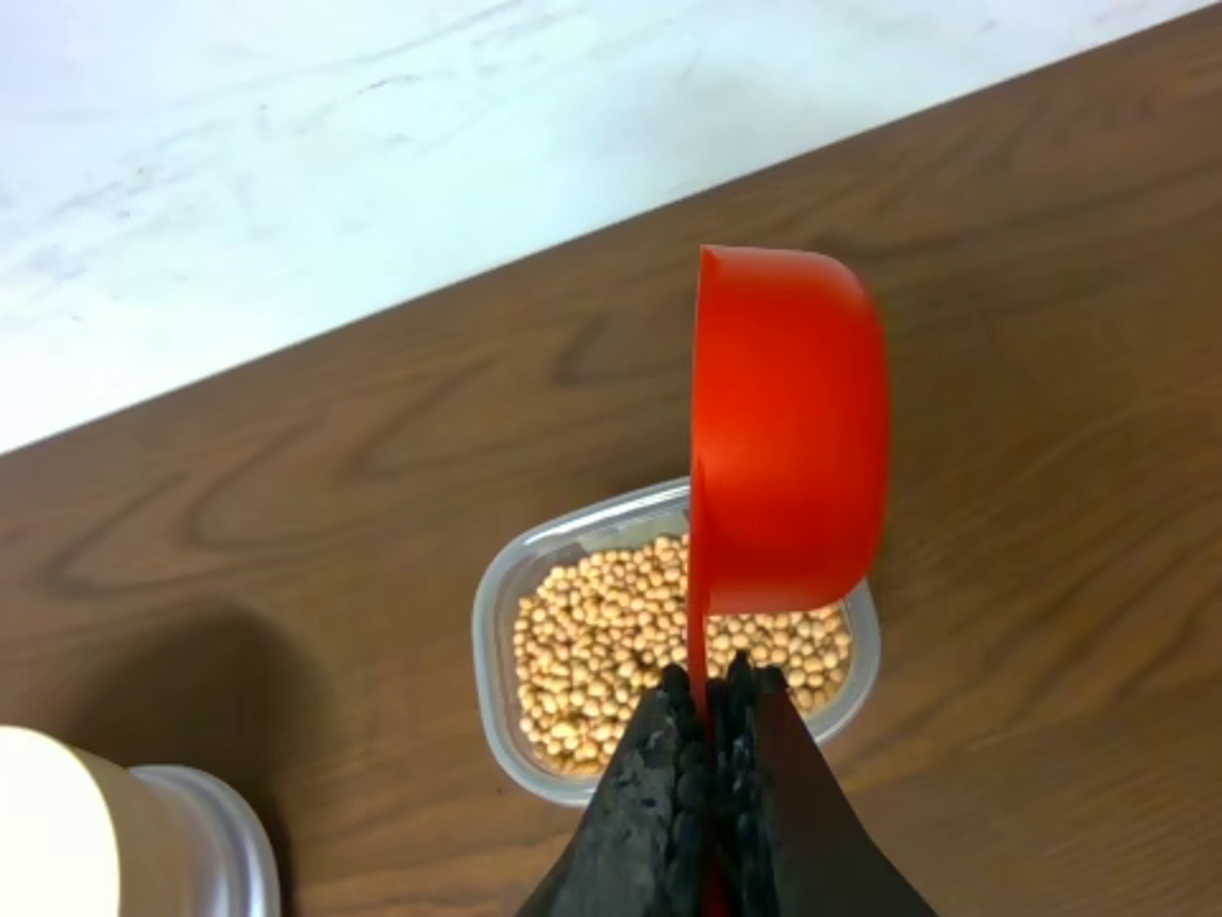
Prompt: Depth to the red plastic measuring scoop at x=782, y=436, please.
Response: 9.2 centimetres

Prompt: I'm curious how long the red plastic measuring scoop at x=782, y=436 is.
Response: 4.7 centimetres

